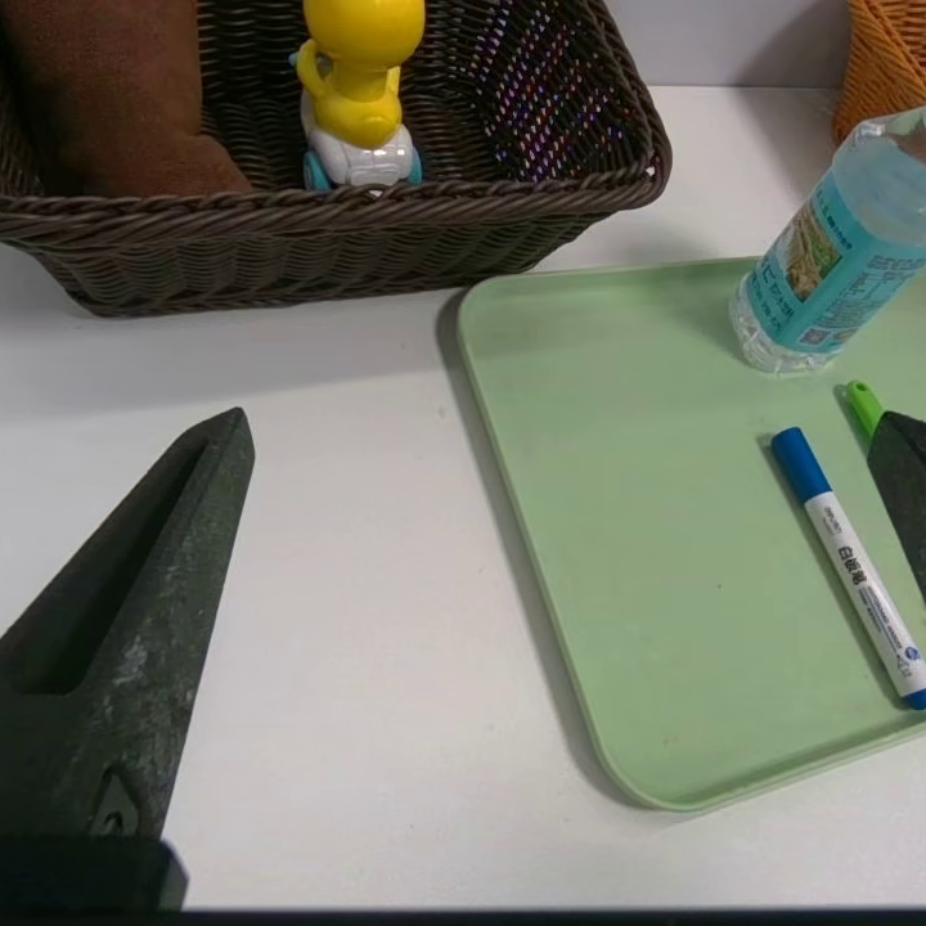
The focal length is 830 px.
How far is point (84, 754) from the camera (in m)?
0.069
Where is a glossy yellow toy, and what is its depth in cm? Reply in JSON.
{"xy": [350, 107], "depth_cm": 39.5}
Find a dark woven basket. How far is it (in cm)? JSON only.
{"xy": [533, 124], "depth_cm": 45.4}
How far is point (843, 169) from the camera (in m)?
0.373
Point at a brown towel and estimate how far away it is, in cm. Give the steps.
Position in the image: (104, 49)
Edges: (32, 121), (199, 73)
Apparent span = √((199 - 32)² + (121 - 73)²) = 174 px
Real span ≈ 7.4 cm
Distance from the camera = focal length · real span / apparent span = 830 · 7.4 / 174 = 35.3 cm
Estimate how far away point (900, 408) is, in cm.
47.0
